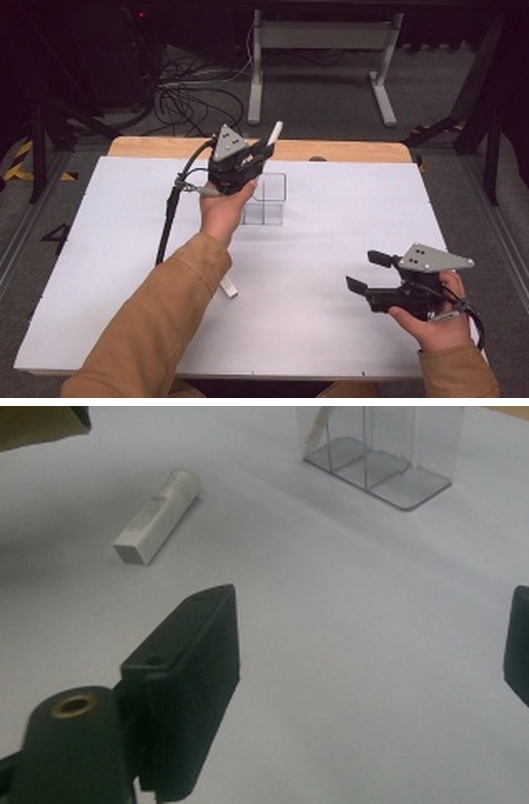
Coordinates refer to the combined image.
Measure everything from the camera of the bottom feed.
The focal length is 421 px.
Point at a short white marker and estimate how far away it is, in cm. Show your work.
Location: (157, 517)
Edges: (144, 506), (173, 528)
Apparent size = sqrt((173 - 144)^2 + (528 - 506)^2) = 36 px
True size: about 2.5 cm
Distance = focal length * true size / apparent size = 421 * 2.5 / 36 = 29.2 cm
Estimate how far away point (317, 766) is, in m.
0.182
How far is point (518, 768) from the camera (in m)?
0.176
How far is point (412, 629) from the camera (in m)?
0.234
